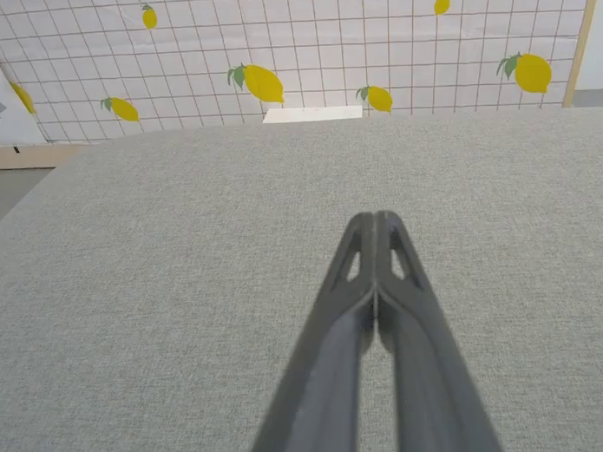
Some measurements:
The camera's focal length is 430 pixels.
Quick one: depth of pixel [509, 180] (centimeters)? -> Looks like 31.2cm.
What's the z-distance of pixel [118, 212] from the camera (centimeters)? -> 36.9cm from the camera.
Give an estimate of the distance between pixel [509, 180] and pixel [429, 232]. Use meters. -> The distance is about 0.089m.
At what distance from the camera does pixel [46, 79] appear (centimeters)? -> Pixel [46, 79] sits about 103.4cm away.
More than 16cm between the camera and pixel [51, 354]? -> yes
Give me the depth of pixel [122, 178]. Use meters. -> The depth is 0.418m.
